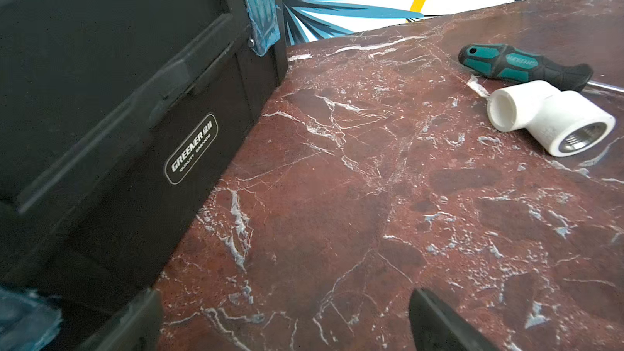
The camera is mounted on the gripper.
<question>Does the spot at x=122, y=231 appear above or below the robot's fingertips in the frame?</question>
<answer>above</answer>
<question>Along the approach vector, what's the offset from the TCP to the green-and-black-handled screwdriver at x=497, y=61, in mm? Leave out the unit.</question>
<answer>201</answer>
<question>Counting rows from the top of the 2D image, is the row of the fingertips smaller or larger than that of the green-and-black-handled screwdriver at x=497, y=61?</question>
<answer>larger</answer>
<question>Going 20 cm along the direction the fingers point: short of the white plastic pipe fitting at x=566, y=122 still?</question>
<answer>no</answer>
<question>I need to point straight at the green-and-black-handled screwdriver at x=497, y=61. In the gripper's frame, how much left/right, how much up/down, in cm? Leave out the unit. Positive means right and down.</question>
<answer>(20.8, -4.9)</answer>
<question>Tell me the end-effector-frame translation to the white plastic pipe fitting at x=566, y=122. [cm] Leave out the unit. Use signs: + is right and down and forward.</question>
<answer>(20.2, -2.3, 11.2)</answer>
